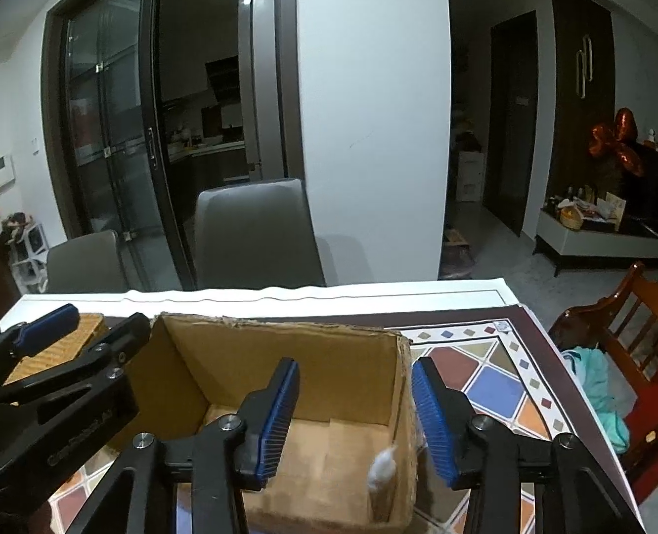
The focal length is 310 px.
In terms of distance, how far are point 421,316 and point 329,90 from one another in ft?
3.15

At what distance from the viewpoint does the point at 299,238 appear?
3.071ft

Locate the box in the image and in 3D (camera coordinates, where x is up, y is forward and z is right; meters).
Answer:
[251,362], at (-0.089, 0.272, -0.074)

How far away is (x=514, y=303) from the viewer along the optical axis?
18.78 inches

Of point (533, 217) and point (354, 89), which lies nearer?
point (354, 89)

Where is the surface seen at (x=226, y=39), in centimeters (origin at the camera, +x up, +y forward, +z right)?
(248.3, 251.7, -117.4)

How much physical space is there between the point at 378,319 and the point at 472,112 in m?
3.47

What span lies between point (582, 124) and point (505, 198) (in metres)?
1.20

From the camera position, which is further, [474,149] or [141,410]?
[474,149]

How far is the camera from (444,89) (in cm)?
100.1

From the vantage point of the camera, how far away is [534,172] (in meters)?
2.01

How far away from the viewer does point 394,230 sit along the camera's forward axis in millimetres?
1326

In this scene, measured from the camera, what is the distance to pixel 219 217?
92.5 cm

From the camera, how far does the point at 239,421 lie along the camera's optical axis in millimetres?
77

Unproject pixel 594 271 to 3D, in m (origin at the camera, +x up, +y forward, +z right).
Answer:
(-0.007, 1.771, 2.131)

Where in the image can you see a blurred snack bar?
[380, 480]

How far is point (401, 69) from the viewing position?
0.98m

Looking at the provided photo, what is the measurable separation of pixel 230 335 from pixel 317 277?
2.303 ft
